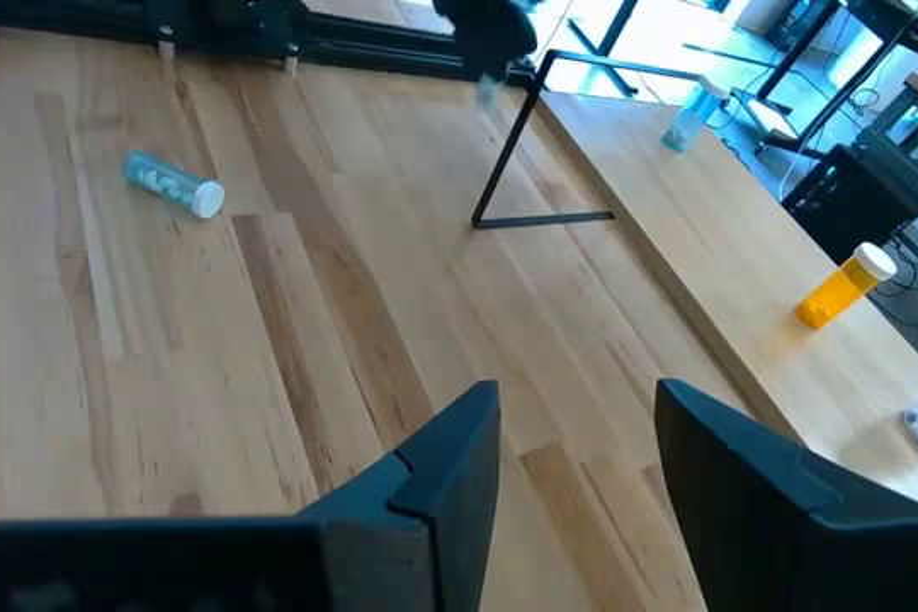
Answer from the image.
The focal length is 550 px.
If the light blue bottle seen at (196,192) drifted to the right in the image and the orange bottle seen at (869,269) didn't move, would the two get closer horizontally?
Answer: yes
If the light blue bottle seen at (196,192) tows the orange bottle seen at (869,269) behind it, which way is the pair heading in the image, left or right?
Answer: left
